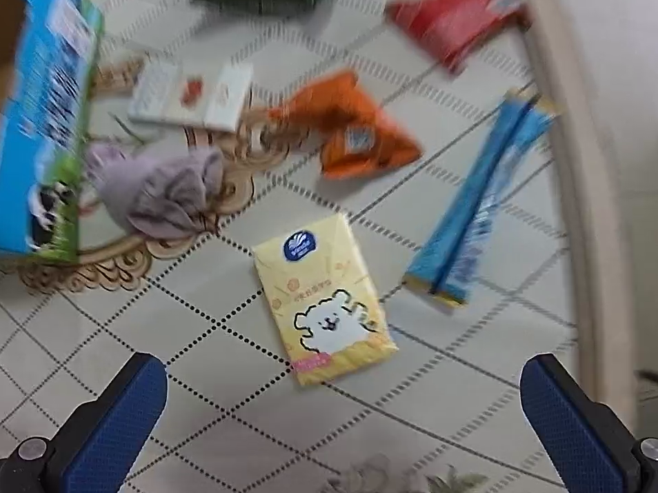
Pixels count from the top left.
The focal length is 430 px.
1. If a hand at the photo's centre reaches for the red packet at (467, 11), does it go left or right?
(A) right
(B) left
A
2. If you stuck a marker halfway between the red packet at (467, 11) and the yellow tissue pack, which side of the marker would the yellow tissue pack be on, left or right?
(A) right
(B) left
B
